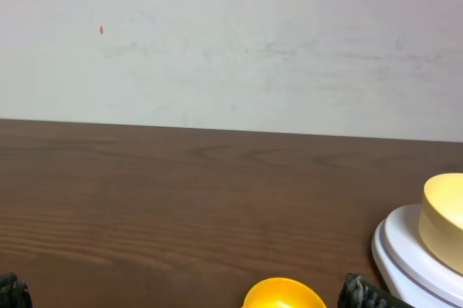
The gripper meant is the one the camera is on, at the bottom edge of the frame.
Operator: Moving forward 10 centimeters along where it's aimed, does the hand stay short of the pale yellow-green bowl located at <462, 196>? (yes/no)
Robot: yes
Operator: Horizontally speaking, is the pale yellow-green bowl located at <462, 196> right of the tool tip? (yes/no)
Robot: yes
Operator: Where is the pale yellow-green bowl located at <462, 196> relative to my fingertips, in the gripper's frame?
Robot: right 26.7 centimeters / down 7.9 centimeters / forward 20.5 centimeters
